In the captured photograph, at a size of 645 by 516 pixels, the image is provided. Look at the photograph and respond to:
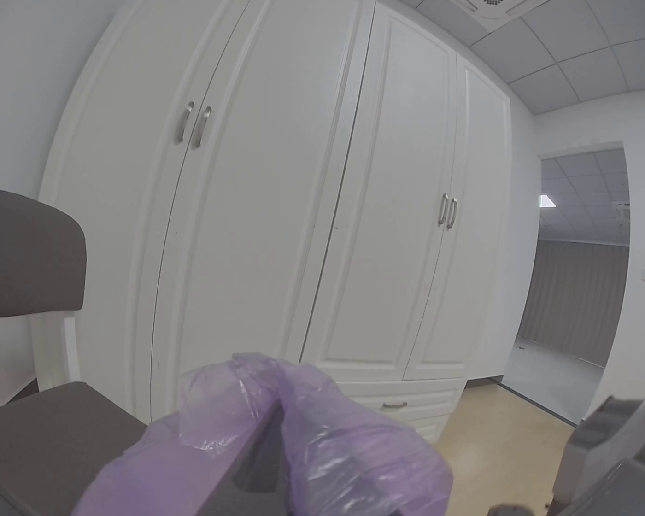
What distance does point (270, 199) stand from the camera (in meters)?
0.569

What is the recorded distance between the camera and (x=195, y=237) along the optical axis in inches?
20.24

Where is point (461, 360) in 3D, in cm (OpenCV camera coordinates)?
(59.5, 41.8, 87.9)

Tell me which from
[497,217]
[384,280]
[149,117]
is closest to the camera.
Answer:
[149,117]

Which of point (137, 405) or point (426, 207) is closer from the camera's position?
point (137, 405)

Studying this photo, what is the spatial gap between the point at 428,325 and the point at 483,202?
20.59 inches

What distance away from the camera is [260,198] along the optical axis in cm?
56.0

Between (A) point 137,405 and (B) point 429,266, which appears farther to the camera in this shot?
(B) point 429,266

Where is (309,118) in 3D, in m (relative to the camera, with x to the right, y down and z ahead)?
(-0.028, -0.371, 0.587)

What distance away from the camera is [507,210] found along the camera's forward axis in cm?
89.3

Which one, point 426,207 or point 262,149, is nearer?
point 262,149

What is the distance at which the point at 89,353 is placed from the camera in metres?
0.422

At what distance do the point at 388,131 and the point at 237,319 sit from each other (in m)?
0.684

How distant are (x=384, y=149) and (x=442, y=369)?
0.825 meters

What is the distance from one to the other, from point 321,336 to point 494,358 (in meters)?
2.171

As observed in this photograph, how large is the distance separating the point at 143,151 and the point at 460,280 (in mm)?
1060

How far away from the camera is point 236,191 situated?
1.770 ft

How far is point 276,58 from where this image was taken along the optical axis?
1.781ft

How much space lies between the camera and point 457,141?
773mm

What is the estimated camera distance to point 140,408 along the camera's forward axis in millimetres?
476

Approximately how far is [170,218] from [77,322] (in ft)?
1.257

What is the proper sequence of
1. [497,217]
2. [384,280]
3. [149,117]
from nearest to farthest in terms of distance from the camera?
[149,117] < [384,280] < [497,217]

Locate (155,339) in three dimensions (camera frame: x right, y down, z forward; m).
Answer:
(-0.417, 0.201, 0.490)
